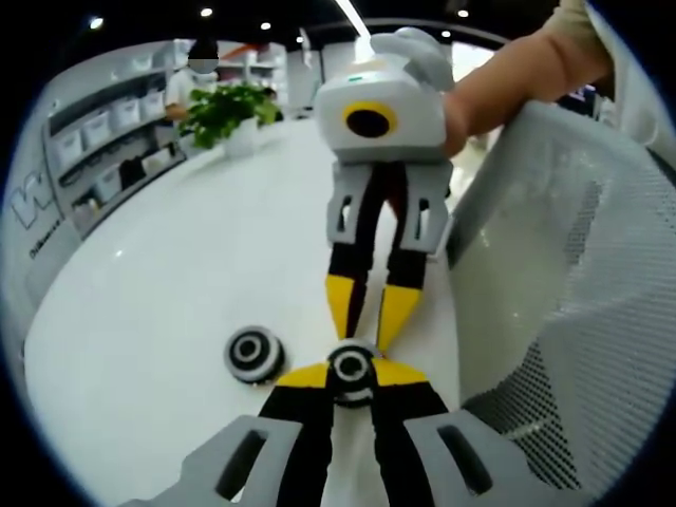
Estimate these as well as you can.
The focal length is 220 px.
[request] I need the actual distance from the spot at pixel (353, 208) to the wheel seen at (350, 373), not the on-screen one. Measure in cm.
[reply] 10.6 cm
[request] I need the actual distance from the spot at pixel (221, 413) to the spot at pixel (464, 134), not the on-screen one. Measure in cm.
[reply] 28.3 cm
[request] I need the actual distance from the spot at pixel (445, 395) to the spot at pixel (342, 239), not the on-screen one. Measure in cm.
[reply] 12.7 cm
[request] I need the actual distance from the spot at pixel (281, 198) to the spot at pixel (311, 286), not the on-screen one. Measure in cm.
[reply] 20.8 cm
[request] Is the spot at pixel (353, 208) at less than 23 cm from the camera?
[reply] yep
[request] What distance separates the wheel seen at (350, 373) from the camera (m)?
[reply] 0.121 m
